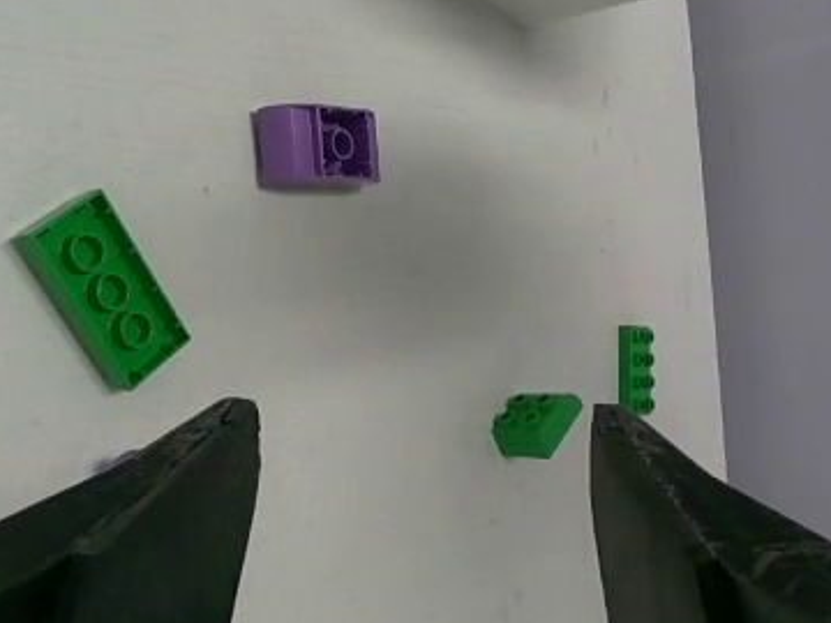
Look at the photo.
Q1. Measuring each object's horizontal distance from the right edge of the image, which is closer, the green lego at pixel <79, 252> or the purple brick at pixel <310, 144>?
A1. The purple brick.

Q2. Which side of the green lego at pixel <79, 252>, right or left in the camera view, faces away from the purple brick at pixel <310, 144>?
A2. Left.

